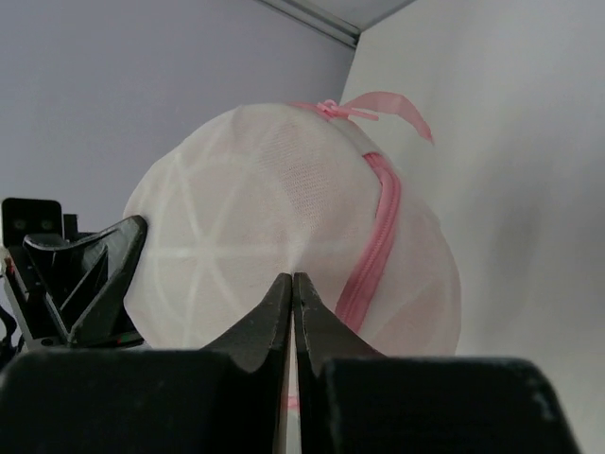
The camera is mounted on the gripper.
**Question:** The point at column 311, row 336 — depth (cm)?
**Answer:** Estimated at 8 cm.

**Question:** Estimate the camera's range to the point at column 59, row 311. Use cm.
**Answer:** The point at column 59, row 311 sits about 22 cm away.

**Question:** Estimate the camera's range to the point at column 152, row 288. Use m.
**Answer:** Looks like 0.19 m.

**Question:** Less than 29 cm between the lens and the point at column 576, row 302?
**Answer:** Yes.

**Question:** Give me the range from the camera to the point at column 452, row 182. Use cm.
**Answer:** Estimated at 35 cm.

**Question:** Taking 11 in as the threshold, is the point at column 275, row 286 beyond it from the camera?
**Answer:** No.

